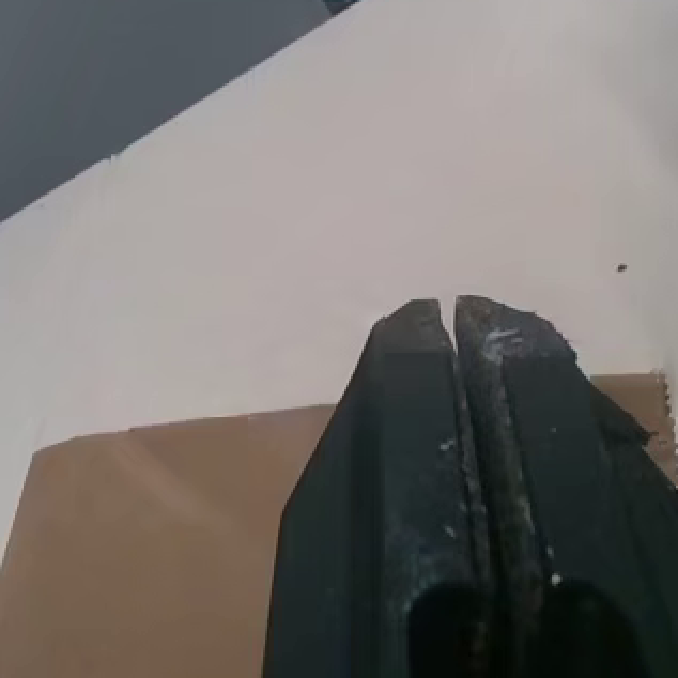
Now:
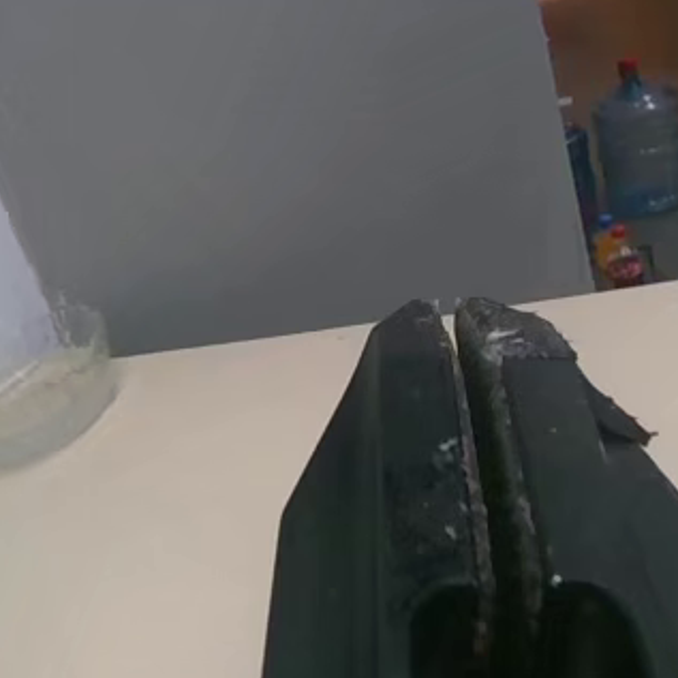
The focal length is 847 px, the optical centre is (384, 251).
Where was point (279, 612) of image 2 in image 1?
on the gripper
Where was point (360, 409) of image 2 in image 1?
on the gripper
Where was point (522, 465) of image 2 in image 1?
on the gripper
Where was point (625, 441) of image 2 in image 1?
on the gripper
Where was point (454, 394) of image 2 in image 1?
on the gripper
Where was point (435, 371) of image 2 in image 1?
on the gripper
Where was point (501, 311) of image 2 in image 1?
on the gripper
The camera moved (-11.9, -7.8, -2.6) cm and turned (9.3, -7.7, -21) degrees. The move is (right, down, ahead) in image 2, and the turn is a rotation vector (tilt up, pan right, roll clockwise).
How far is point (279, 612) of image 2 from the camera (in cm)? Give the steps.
Same point in image 1: it moves with the camera, so can't triangulate
Depth ≈ 6.4 cm
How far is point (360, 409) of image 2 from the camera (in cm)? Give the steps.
Same point in image 1: it moves with the camera, so can't triangulate
Depth ≈ 7.5 cm
